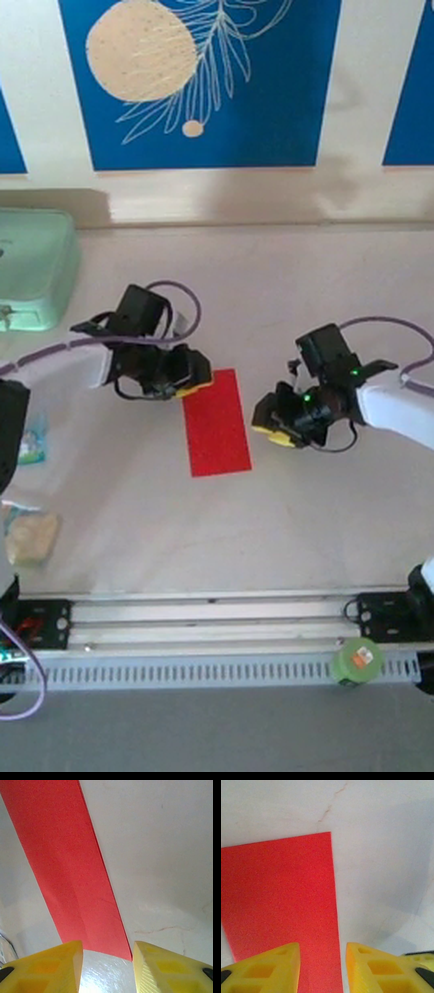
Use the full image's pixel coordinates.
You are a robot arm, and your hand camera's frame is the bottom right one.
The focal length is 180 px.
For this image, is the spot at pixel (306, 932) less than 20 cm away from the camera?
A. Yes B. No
A
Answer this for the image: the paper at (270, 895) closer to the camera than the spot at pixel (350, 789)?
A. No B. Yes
B
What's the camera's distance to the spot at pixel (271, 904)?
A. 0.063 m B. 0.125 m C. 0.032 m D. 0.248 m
B
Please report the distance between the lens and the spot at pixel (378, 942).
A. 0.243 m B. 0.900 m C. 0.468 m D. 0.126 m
A
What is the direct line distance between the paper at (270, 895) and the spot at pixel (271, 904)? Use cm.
0.6 cm
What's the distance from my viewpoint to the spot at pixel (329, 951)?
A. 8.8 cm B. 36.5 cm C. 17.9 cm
C
